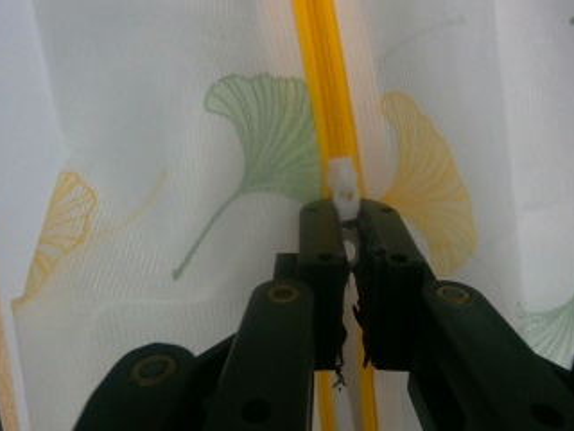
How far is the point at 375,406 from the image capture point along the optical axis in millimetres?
119

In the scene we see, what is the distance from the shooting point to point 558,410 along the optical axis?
0.05 m

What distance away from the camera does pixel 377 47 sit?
0.14 m

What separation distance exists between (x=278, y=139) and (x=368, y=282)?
0.191 ft

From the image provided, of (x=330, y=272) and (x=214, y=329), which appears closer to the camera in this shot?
(x=330, y=272)

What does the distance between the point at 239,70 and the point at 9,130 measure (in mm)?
80

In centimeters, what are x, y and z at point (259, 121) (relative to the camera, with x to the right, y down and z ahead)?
(-0.9, -3.0, 12.5)

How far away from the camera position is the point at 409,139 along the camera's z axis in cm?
14.6

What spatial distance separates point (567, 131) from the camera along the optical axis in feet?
0.47

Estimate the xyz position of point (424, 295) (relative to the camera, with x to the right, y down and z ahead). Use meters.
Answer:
(0.026, 0.015, 0.071)

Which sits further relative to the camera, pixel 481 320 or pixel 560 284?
pixel 560 284

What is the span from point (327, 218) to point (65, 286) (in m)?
0.10

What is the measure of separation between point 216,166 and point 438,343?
0.09 meters

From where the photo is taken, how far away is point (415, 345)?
0.08 metres

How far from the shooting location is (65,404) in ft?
0.43

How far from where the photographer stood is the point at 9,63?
0.444 feet

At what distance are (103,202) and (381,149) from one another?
3.93 inches

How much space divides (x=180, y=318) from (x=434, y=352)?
0.264ft

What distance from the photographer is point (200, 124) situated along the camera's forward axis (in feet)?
0.45

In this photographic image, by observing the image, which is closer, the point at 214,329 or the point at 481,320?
the point at 481,320

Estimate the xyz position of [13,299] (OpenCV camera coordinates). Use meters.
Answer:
(-0.091, 0.028, 0.133)
